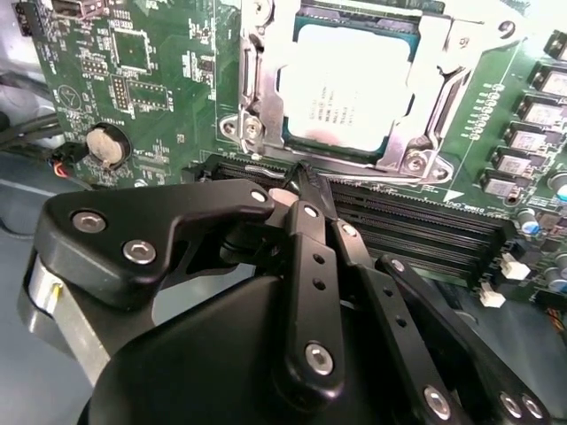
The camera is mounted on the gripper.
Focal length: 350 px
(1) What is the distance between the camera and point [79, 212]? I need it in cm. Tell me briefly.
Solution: 7.4 centimeters from the camera.
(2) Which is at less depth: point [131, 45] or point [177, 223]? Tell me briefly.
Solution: Going with point [177, 223].
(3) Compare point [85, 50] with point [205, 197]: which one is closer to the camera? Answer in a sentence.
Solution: Point [205, 197] sits closer.
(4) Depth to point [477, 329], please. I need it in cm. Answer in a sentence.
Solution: It's 16.9 centimeters away.
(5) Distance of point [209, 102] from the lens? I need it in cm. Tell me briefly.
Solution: About 15.6 centimeters.
